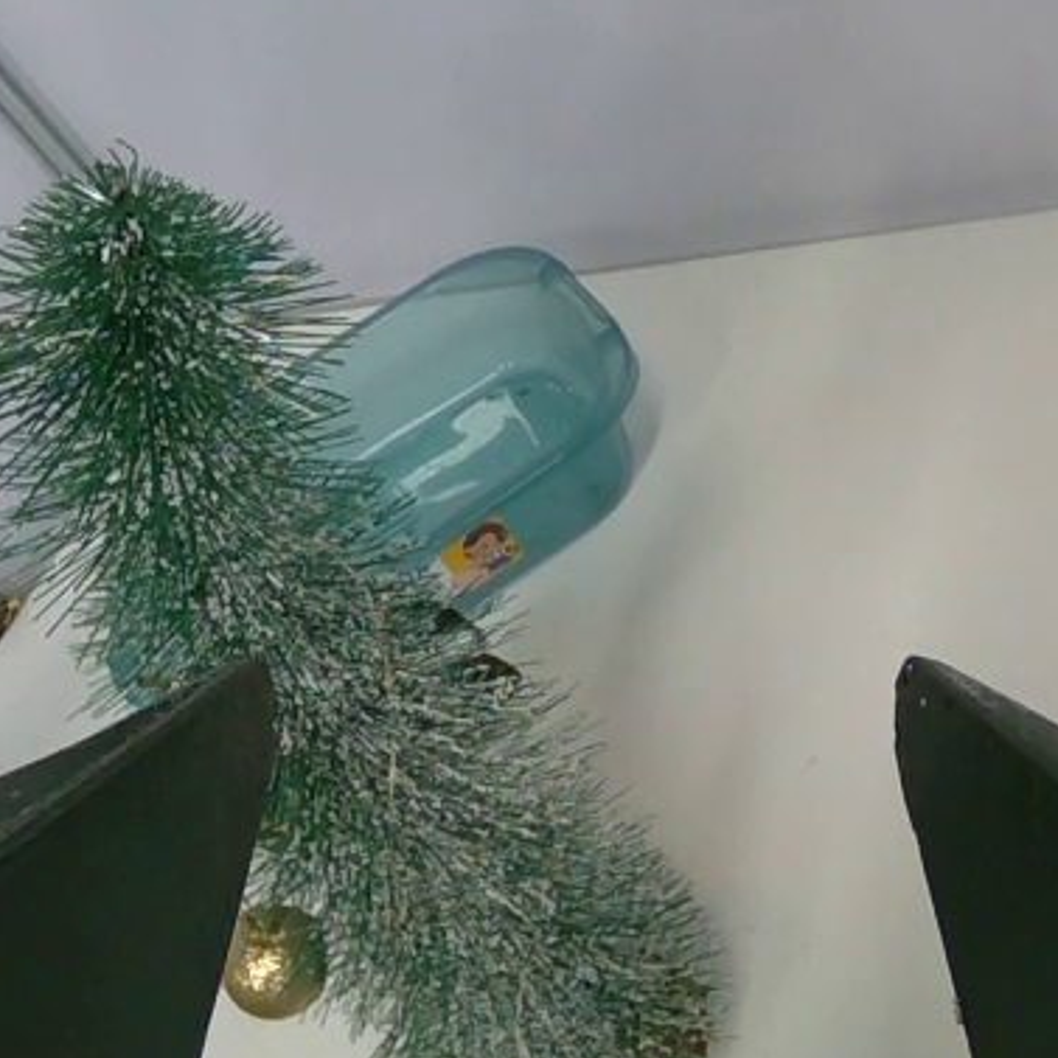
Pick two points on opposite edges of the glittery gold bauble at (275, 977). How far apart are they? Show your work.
Physical size ≈ 3.7 cm
Opposite edges: (275, 907), (275, 1017)
Size in pixels = 1017 - 907 = 110 px
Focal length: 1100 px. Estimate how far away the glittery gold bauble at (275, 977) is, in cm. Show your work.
Distance from the camera = focal length · physical size / size in pixels = 1100 · 3.7 / 110 = 37.0 cm
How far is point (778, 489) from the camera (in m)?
0.634
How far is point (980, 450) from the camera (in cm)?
59.1
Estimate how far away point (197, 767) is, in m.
0.121
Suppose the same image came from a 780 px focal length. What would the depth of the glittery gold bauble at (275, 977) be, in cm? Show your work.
Distance from the camera = focal length · physical size / size in pixels = 780 · 3.7 / 110 = 26.2 cm
